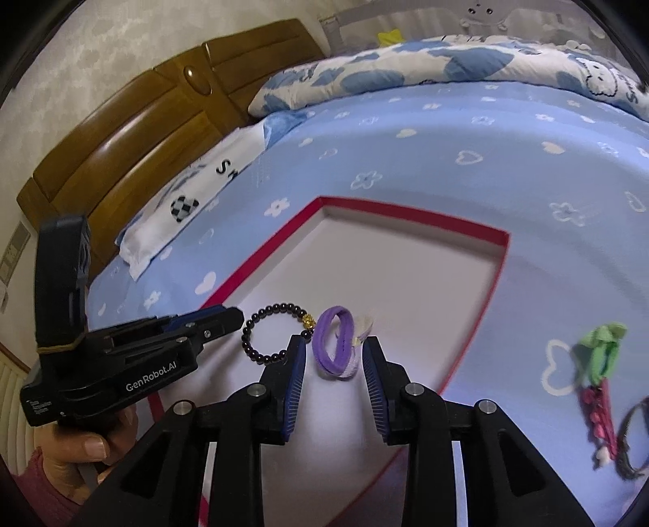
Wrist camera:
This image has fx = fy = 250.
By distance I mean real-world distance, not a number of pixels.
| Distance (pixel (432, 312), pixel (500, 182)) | 7.1in |
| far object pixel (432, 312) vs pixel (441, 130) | Pixel (441, 130) |
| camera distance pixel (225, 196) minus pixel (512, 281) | 14.4in |
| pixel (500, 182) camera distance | 8.4in |
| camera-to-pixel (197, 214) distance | 20.8in |
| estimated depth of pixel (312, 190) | 13.9in |
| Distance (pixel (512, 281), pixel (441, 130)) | 12.0in |
